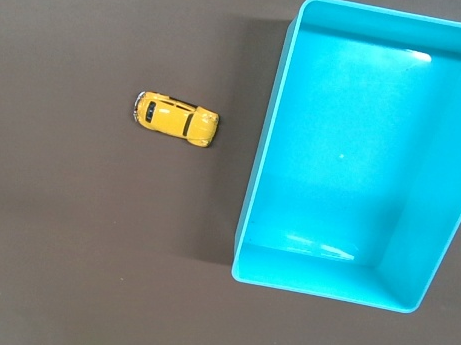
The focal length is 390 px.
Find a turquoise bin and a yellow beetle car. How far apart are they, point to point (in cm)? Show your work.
Turquoise bin: pixel (373, 156), depth ≈ 51.5 cm
Yellow beetle car: pixel (162, 113), depth ≈ 49.1 cm
Difference across the image ≈ 28.6 cm
Depth difference = 51.5 − 49.1 = 2.4 cm
Distance = √(difference across the image² + depth difference²) = √(28.6² + 2.4²) = 28.7 cm
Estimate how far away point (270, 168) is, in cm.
53.4
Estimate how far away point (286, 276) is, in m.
0.506
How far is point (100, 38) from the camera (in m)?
0.489
